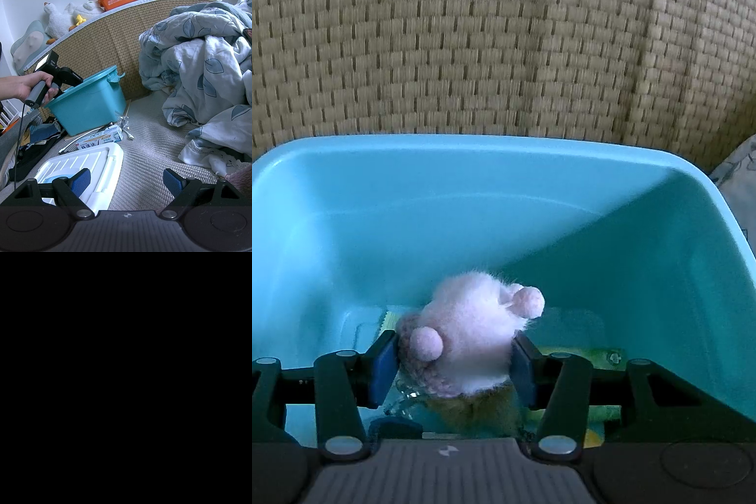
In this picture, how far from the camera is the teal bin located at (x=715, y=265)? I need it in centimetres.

17.8 cm

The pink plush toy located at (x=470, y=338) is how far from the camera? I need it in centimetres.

12.9 cm

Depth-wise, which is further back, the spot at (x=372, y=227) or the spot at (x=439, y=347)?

The spot at (x=372, y=227)

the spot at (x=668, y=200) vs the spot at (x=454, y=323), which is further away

The spot at (x=668, y=200)

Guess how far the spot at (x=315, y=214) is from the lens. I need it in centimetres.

19.3 cm

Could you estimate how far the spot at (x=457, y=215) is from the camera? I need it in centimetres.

21.1 cm

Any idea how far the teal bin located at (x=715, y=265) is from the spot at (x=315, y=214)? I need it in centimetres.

22.8 cm

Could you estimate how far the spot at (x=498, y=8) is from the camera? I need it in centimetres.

21.0 cm

